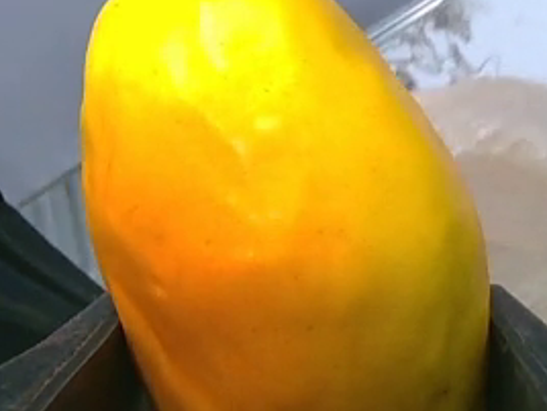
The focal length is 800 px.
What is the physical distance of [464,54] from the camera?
506 millimetres

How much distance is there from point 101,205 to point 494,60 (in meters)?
0.42

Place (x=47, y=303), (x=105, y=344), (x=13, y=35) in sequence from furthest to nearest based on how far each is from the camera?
(x=13, y=35), (x=47, y=303), (x=105, y=344)

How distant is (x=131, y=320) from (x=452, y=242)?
45 millimetres

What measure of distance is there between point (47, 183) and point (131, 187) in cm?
55.8

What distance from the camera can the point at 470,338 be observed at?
0.11 m

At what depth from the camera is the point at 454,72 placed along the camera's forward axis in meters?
0.50

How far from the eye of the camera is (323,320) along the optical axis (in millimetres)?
99

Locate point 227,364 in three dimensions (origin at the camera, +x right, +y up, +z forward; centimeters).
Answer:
(-0.6, -2.0, 10.4)

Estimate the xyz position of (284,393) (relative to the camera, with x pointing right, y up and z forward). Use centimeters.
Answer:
(0.2, -2.4, 10.4)

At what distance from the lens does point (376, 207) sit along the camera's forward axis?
0.10 m

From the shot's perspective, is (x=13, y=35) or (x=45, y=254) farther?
(x=13, y=35)

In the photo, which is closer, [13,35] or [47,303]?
[47,303]

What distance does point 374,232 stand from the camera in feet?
0.32

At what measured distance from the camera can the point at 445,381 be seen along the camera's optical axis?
109 millimetres

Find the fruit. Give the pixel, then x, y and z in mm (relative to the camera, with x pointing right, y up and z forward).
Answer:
[286,317], at (2, -14, 99)

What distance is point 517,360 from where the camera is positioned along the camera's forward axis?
0.11m
